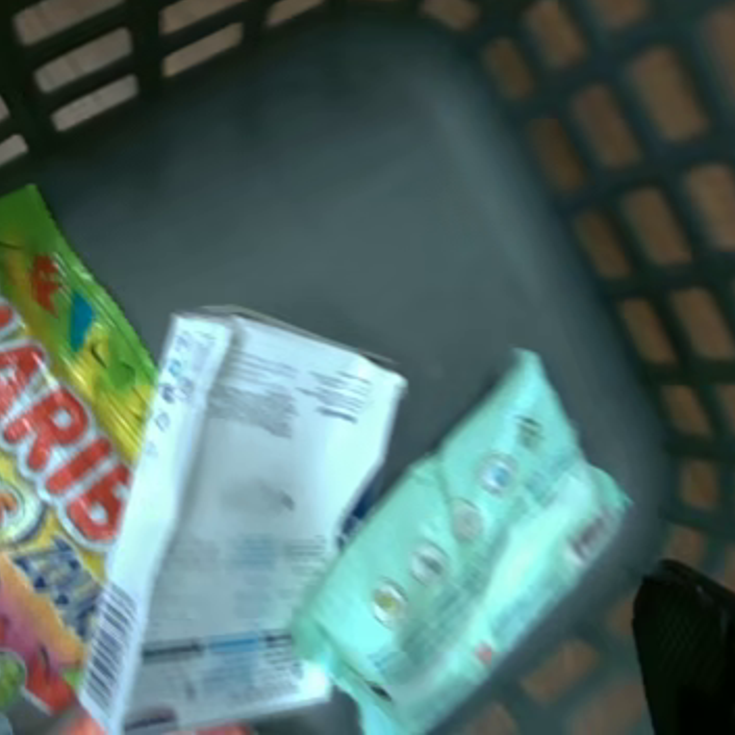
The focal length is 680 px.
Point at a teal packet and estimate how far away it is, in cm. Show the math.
Location: (479, 544)
Endpoints: (342, 688), (576, 436)
Size in the image = √((576 - 342)² + (688 - 436)²) = 344 px
Physical size ≈ 10.9 cm
Depth = focal length × physical size / size in the image = 680 × 10.9 / 344 = 21.5 cm
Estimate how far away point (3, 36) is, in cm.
14.7
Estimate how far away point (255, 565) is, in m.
0.193
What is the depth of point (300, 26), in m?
0.218
